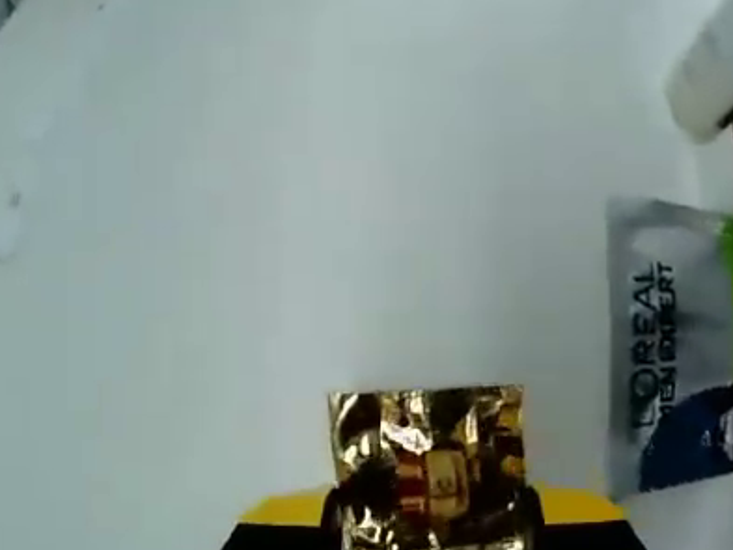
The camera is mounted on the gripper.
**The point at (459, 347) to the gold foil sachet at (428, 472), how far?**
4.5 cm

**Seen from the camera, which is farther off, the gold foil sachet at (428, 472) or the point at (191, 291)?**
the point at (191, 291)

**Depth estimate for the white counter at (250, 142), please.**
16.9 cm

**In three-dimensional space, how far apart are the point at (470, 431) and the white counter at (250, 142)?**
15.0 cm

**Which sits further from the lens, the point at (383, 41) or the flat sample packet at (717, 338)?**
the point at (383, 41)

